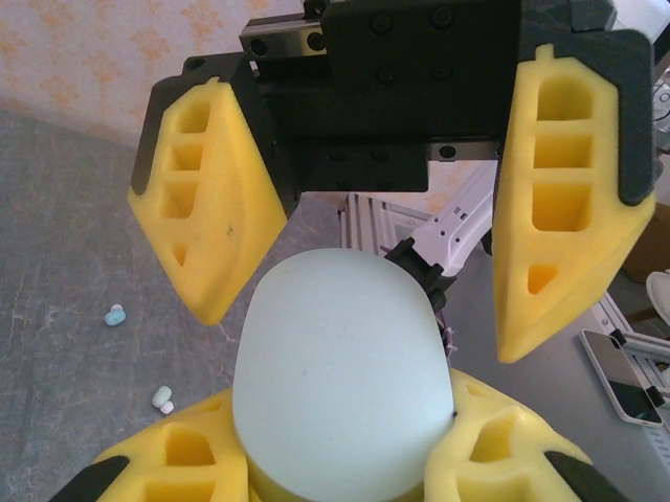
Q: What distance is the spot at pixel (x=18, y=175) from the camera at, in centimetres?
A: About 56.6 cm
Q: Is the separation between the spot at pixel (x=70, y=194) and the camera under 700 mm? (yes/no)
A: Yes
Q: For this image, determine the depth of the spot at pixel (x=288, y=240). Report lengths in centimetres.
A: About 65.7 cm
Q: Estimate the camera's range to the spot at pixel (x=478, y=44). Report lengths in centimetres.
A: About 11.2 cm
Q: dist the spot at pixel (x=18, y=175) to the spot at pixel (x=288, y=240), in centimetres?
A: About 38.8 cm
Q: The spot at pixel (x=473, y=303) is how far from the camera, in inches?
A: About 27.5 in
